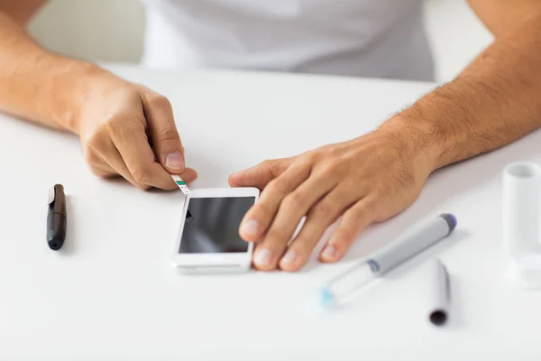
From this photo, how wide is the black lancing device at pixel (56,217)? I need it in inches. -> 0.6 inches
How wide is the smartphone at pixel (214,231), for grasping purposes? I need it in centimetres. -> 5.9 centimetres
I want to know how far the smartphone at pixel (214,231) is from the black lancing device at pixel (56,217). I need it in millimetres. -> 132 millimetres
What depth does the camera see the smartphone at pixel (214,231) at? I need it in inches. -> 34.6 inches
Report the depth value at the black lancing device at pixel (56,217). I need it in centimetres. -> 91.2 centimetres
